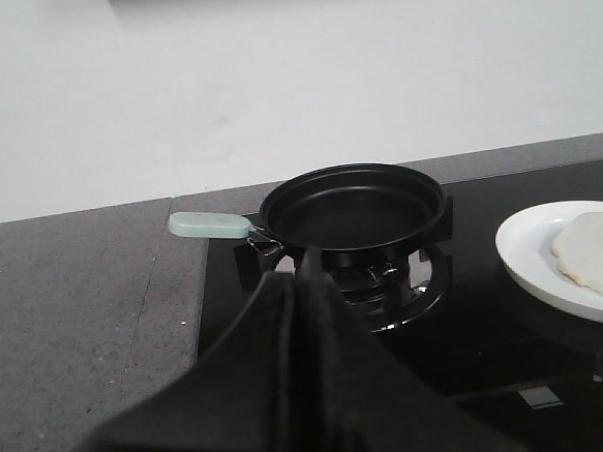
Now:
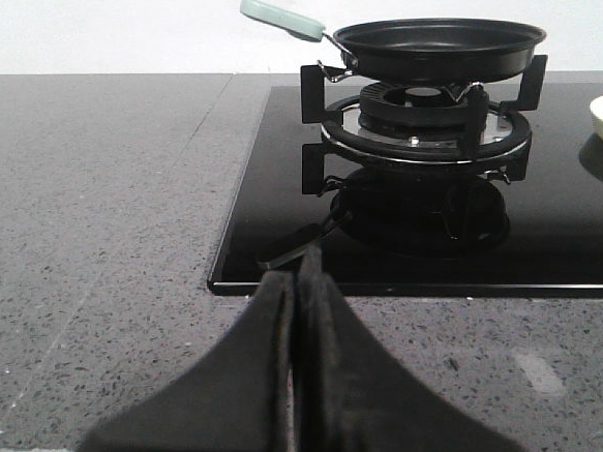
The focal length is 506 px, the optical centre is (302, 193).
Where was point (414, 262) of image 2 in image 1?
out of view
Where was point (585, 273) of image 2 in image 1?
out of view
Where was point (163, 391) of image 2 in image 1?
on the gripper
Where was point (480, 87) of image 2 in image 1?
[394, 265]
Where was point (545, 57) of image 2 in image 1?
[449, 199]
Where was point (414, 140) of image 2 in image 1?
hidden
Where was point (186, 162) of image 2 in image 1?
[138, 361]
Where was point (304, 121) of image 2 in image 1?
[244, 291]
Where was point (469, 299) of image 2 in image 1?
out of view
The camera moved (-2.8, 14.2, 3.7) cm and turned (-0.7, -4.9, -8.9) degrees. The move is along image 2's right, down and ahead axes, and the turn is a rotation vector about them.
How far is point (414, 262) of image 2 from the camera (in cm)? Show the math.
Match in image 1: out of view, so can't triangulate
Estimated depth ~ 26.9 cm
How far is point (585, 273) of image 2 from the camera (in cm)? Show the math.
Match in image 1: out of view, so can't triangulate
Estimated depth ~ 25.8 cm
